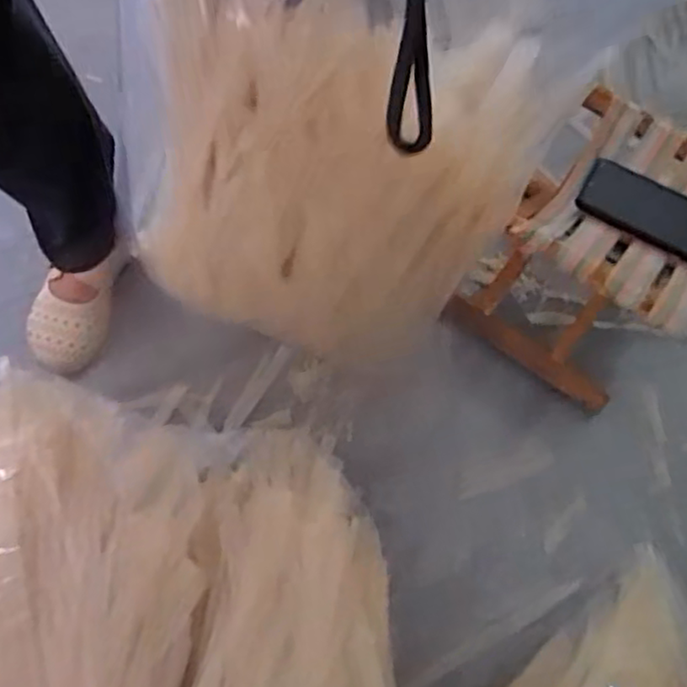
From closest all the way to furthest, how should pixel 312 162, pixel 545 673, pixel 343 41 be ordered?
pixel 343 41, pixel 312 162, pixel 545 673

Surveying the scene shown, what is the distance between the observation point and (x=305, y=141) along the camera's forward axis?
0.51 meters

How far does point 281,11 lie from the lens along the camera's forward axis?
46.3 cm

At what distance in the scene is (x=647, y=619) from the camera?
0.69 m

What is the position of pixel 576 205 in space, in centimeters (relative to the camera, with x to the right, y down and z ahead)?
(25.9, -15.3, 74.1)

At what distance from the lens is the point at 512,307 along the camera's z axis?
90.4 cm

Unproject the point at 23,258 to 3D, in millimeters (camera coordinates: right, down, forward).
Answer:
(-467, -123, 994)

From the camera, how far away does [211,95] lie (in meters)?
0.52

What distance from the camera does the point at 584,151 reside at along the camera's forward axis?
0.80 metres

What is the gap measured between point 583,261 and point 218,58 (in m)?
0.42

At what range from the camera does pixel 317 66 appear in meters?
0.48

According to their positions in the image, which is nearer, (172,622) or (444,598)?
(172,622)

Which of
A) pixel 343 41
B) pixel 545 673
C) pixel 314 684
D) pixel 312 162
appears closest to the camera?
pixel 343 41

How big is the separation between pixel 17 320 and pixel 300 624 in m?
0.62

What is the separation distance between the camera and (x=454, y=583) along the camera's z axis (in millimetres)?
759

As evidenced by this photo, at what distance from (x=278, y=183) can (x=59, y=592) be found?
0.38m

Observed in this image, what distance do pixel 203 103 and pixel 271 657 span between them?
465 millimetres

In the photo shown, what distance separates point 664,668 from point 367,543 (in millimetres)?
312

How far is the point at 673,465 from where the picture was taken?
812mm

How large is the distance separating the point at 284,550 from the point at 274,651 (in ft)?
0.29

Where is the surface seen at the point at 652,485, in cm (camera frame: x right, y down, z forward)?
(37.0, 17.0, 79.7)

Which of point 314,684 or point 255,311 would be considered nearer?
point 314,684
